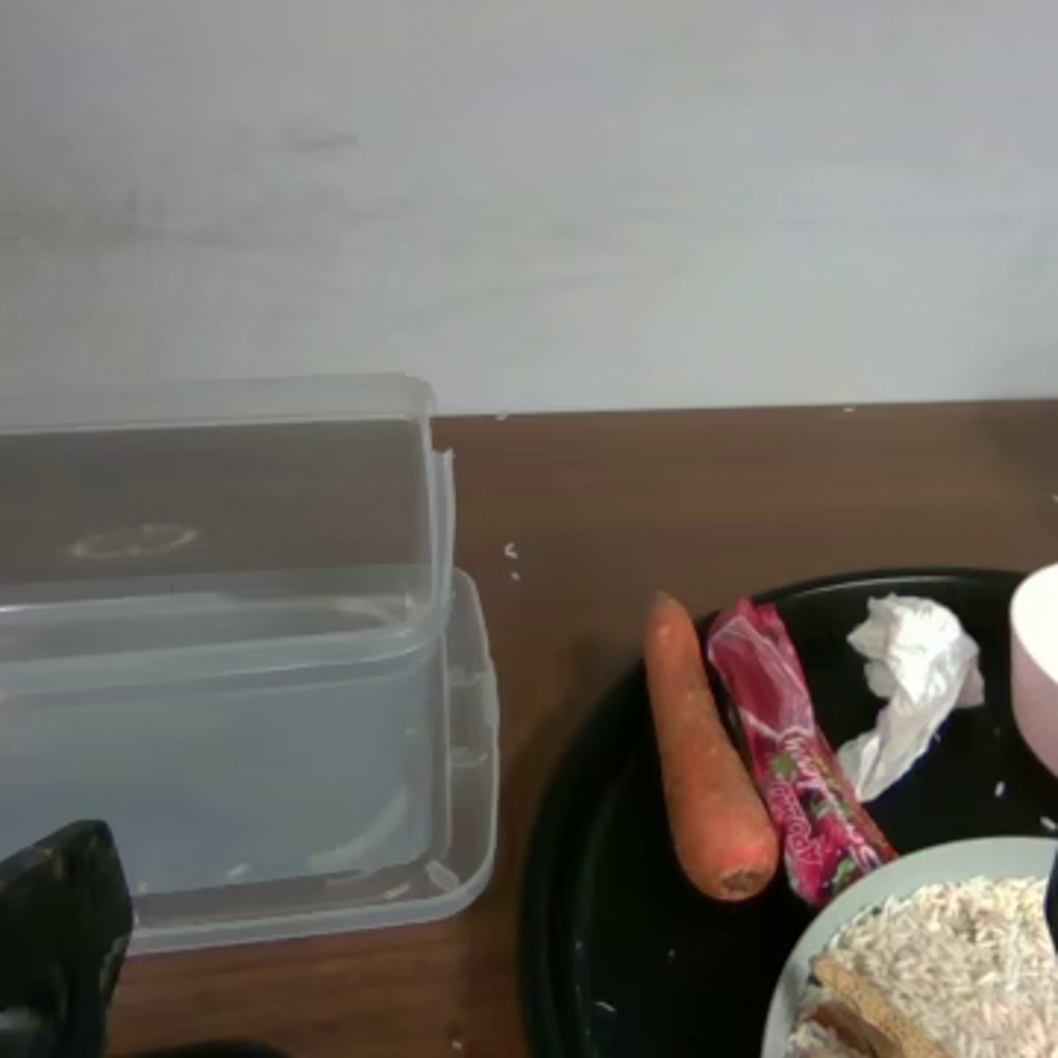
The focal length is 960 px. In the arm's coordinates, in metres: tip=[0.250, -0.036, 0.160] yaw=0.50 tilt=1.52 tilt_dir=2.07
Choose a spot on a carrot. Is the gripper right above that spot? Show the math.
Carrot: pixel (700, 747)
Spot straight below the gripper: below the image
Offset right in the image ≈ 0.039 m
Offset up in the image ≈ 0.176 m
Image right, in the arm's axes = (cos(yaw), sin(yaw)) = (cos(0.50), sin(0.50)) = (0.878, 0.479)
Image up, in the arm's axes = (-sin(yaw), cos(yaw)) = (-0.479, 0.878)
Move = offset right * image right + offset up * image up = 0.039 * (0.878, 0.479) + 0.176 * (-0.479, 0.878) = (-0.050, 0.173) m
New position = tip + move = (0.250, -0.036) + (-0.050, 0.173) = (0.200, 0.137) m
Length of the move = sqrt((-0.050)^2 + 0.173^2) = 0.180 m
Lined up (within 0.02 m)? 0.180 >= 0.02, so no
